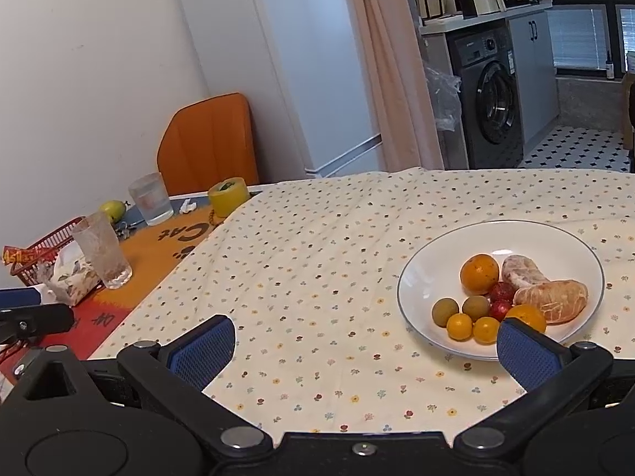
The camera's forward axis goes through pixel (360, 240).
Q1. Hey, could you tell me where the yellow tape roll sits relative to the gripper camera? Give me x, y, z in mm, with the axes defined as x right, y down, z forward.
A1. [-260, -53, 754]

